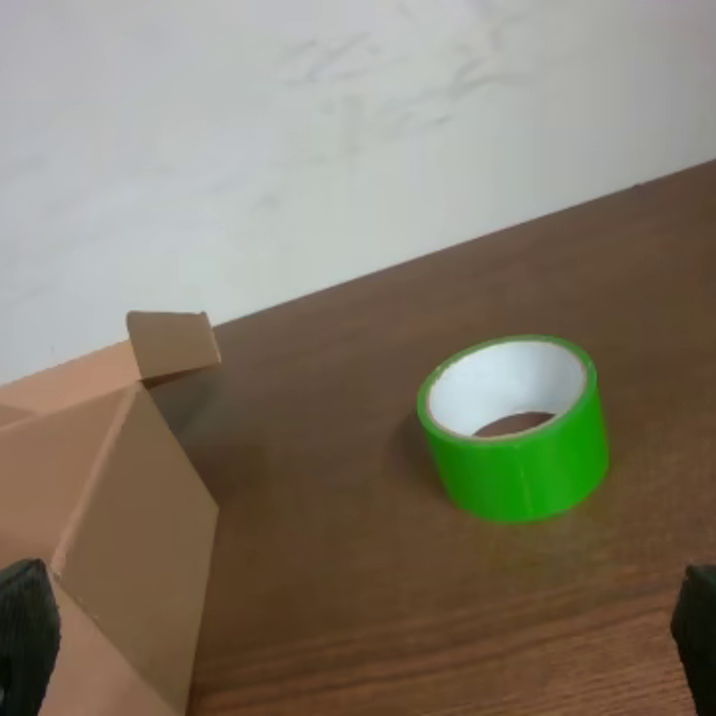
[request] Would you say the green tape roll is wider than 4 inches? Answer yes or no.
[reply] No
[request] To place the green tape roll at the box at x=38, y=470, which direction across the image would it travel, left or right?
[reply] Left
